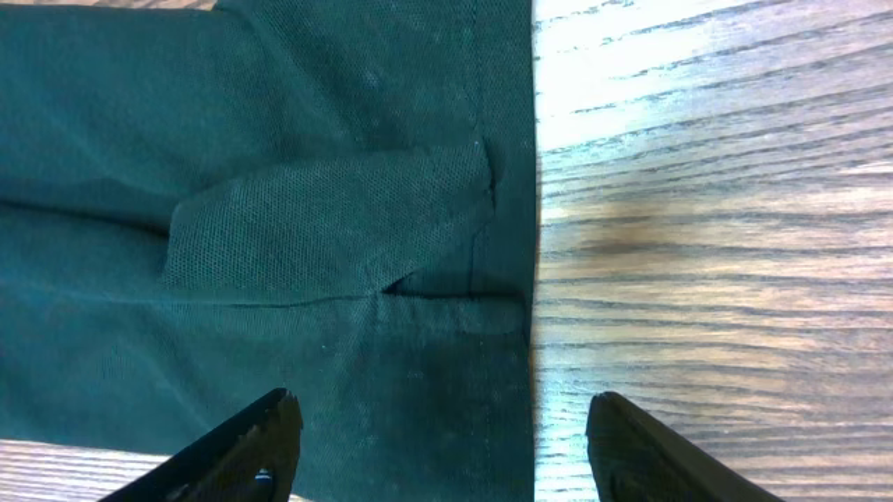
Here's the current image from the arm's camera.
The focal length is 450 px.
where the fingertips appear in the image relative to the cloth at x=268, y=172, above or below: below
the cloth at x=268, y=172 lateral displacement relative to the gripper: 0.059 m left
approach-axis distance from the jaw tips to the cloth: 0.077 m
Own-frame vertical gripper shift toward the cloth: up
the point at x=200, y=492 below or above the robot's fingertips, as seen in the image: below
